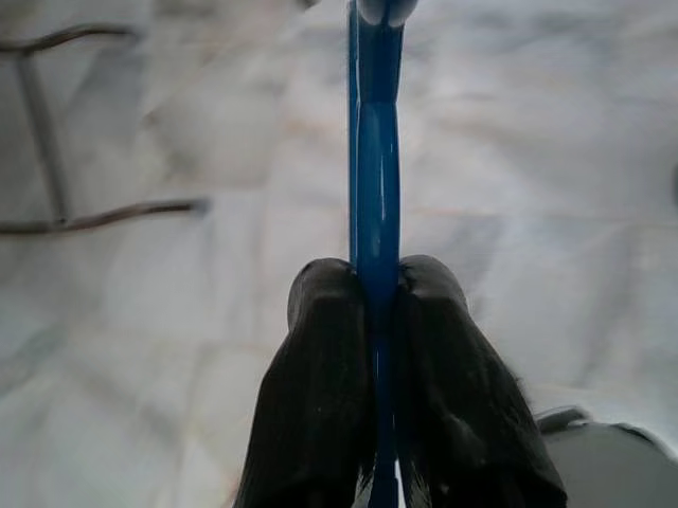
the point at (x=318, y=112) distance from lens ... 0.779 m
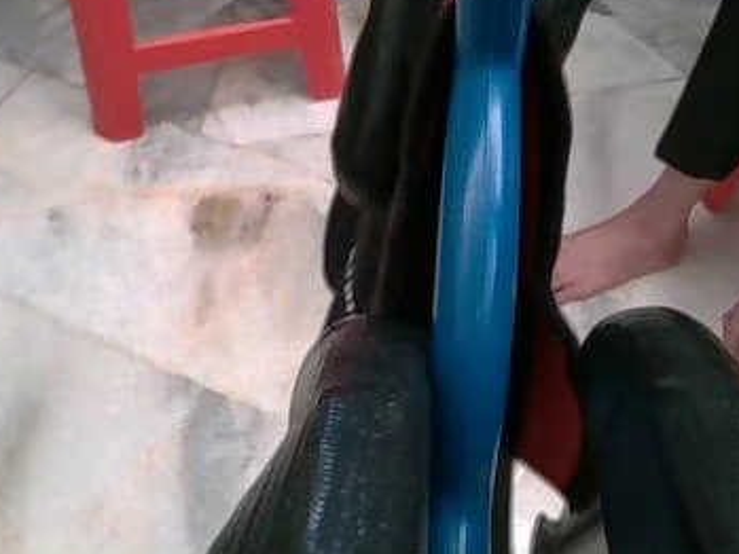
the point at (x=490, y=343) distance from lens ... 0.094 m
